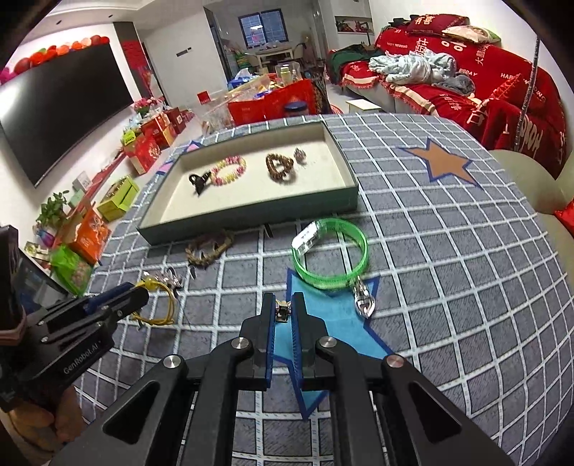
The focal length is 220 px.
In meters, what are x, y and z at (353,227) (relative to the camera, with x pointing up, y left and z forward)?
(0.018, -0.074, 0.215)

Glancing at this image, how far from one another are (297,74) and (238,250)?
1175 mm

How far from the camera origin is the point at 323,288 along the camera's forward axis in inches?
7.55

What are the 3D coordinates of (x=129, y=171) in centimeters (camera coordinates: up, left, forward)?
(75.7, 156.0, 178.7)

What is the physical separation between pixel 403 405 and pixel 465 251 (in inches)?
8.66

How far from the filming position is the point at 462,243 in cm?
18.6

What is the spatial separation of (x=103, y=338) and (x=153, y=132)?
8.813ft

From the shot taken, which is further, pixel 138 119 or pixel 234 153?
pixel 138 119

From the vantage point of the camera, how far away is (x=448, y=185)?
24.2 centimetres

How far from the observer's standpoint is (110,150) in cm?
177.5

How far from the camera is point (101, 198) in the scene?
142.3cm

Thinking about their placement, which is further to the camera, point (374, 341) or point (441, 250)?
point (441, 250)

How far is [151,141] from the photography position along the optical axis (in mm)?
1930

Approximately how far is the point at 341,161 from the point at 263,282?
192mm

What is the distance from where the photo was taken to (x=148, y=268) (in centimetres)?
25.4

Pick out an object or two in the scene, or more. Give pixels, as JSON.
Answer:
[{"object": "green bangle", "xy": [332, 255]}]

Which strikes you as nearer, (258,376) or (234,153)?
(258,376)

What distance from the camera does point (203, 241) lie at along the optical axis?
0.26 meters
